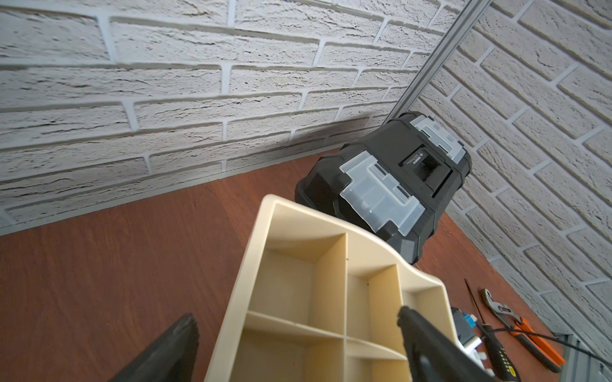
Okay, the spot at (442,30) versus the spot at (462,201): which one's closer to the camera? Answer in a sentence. For the spot at (442,30) versus the spot at (462,201), closer to the camera is the spot at (442,30).
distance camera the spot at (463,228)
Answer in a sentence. Measured from the camera, the spot at (463,228) is 26.6 in away.
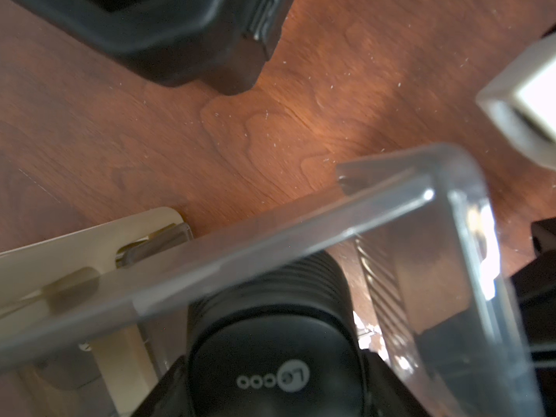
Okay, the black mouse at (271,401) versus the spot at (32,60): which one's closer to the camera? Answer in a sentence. For the black mouse at (271,401) versus the spot at (32,60), closer to the camera is the black mouse at (271,401).
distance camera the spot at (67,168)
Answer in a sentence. Measured from the camera, the spot at (67,168) is 7.5 in away.
